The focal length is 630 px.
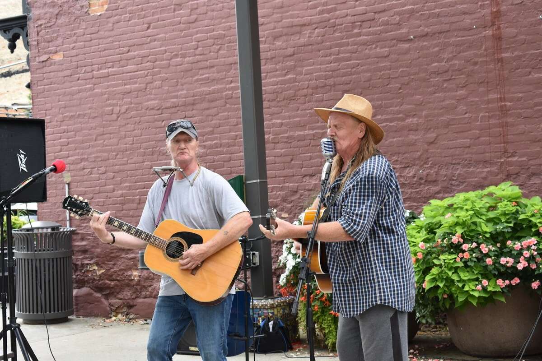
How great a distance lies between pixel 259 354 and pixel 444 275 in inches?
76.2

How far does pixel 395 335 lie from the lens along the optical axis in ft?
10.2

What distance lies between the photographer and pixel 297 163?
741 centimetres

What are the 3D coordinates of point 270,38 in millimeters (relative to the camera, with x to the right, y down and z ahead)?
(-3, -1713, 7594)

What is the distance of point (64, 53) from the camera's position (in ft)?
28.8

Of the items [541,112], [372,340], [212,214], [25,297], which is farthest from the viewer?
[25,297]

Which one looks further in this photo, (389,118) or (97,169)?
(97,169)

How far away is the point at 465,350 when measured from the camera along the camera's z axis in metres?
5.51

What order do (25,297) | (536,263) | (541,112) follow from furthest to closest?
(25,297) → (541,112) → (536,263)

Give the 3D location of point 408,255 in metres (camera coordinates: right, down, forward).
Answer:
(0.70, 0.38, 3.21)

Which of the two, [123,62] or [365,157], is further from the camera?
[123,62]

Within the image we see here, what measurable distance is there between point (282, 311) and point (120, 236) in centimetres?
254

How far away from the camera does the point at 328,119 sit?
11.4 feet

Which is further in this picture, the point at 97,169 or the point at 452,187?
the point at 97,169

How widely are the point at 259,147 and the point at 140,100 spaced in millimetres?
2900

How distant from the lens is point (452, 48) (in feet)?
22.2

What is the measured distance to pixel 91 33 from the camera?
8.59 meters

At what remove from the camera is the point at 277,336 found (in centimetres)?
600

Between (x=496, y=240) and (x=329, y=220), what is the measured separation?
99.1 inches

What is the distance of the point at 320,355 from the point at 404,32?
3584 millimetres

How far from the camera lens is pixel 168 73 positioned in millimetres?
8172

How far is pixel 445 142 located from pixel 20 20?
20.7 ft

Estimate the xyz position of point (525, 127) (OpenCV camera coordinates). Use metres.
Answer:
(2.59, -0.54, 6.43)
